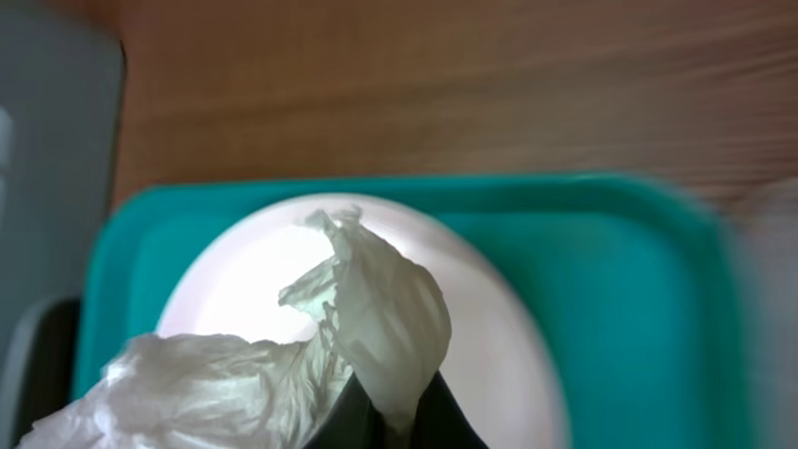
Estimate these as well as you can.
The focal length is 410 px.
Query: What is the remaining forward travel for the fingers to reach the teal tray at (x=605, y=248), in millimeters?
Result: 58 millimeters
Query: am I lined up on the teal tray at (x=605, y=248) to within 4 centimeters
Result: no
